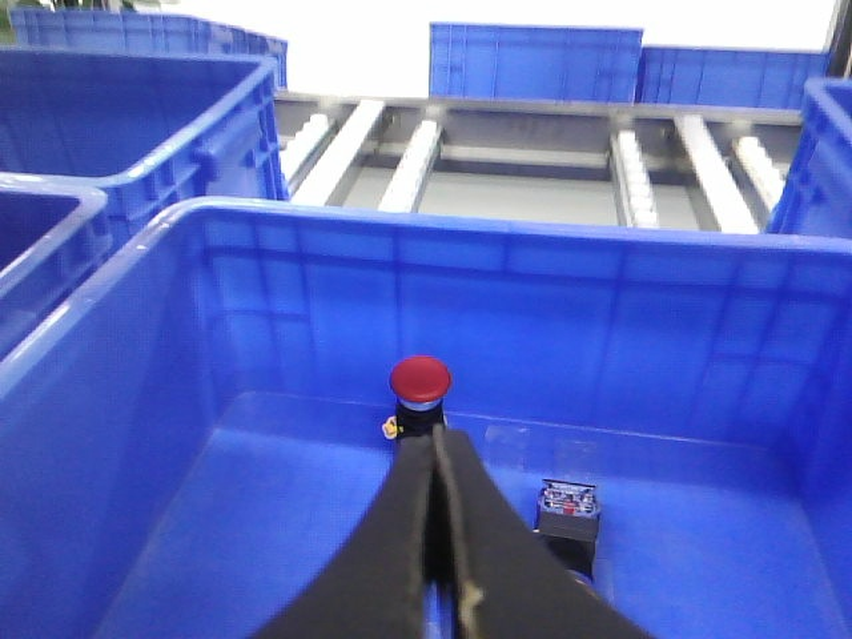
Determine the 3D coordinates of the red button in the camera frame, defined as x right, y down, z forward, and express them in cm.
(-0.6, 4.4, 39.7)
